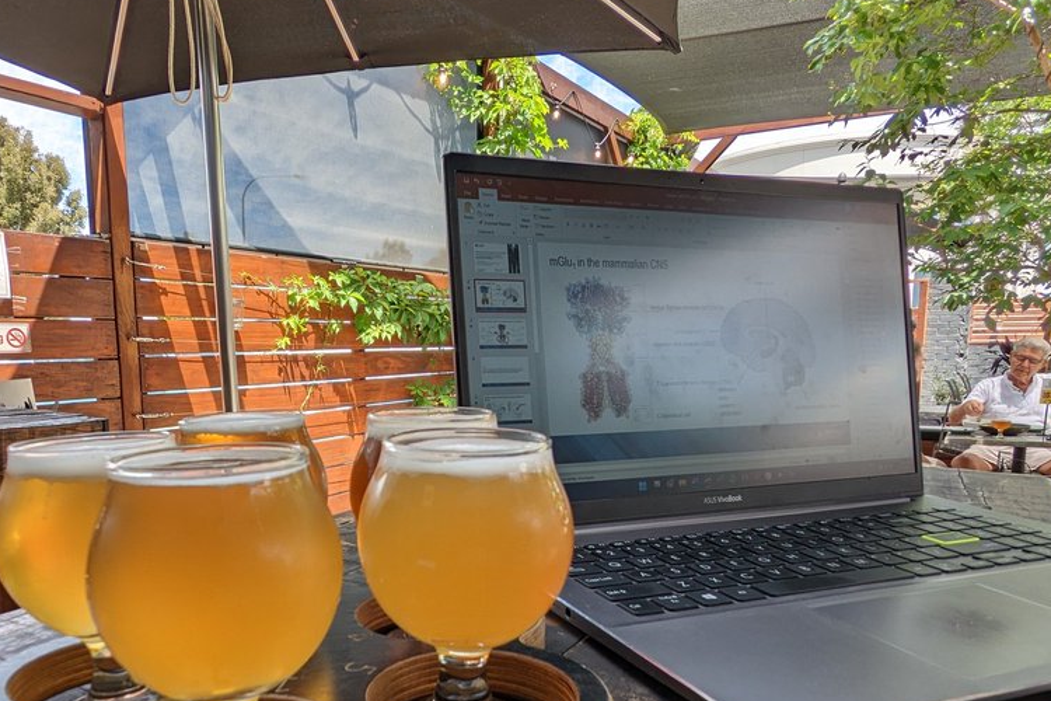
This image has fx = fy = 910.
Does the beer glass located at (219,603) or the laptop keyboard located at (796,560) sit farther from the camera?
the laptop keyboard
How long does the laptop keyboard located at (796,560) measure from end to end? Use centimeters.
26.7 centimetres
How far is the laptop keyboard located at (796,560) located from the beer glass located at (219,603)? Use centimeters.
33.8 centimetres
